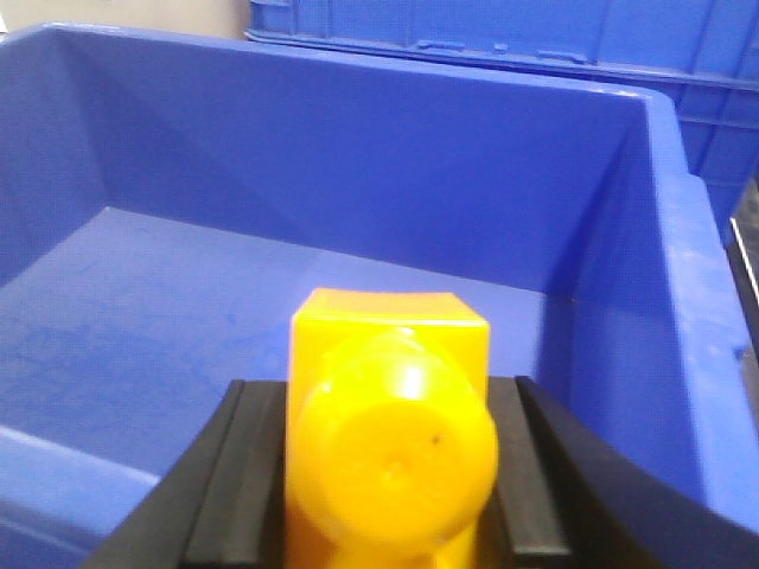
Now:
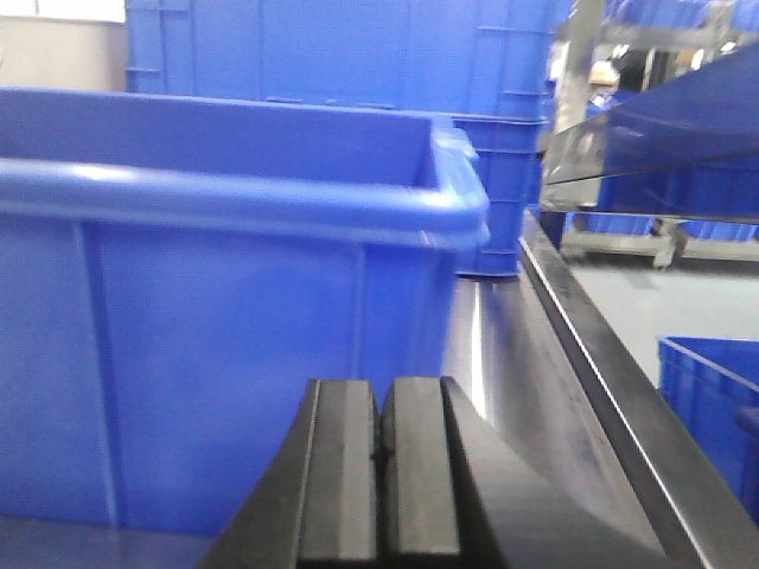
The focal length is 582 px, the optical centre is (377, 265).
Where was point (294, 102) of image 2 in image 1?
[452, 46]
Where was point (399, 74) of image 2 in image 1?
[600, 12]
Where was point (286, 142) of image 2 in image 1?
[439, 118]
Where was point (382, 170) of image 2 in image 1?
[560, 160]
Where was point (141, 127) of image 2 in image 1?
[268, 88]
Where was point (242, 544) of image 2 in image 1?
on the gripper
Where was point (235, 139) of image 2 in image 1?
[376, 109]
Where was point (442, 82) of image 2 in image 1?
[663, 26]
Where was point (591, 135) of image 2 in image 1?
out of view
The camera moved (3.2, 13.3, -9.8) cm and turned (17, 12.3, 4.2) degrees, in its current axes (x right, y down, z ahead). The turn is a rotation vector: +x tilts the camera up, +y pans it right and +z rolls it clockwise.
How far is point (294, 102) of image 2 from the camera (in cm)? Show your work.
Match in image 1: (452, 46)
Lens distortion: small
Without the rotation = (452, 46) rotated by (-17, -12.3, -4.2) degrees = (316, 229)
Shift in y = 229 − 102 = 127 px
Pixels from centre = 229 − 265 = -36 px
Depth = (focal length × move down − pixels from centre × move ahead) / shift = (582 × 13.3 − (-36) × (-9.8)) / 127 = (7740.6 − 352.8) / 127 = 7387.8 / 127 = 58.2 cm
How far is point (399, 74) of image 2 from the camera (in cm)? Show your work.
Match in image 1: (600, 12)
Lens distortion: small
Without the rotation = (600, 12) rotated by (-17, -12.3, -4.2) degrees = (443, 197)
Shift in y = 197 − 74 = 123 px
Pixels from centre = 197 − 265 = -68 px
Depth = (focal length × move down − pixels from centre × move ahead) / shift = (582 × 13.3 − (-68) × (-9.8)) / 123 = (7740.6 − 666.4) / 123 = 7074.2 / 123 = 57.5 cm
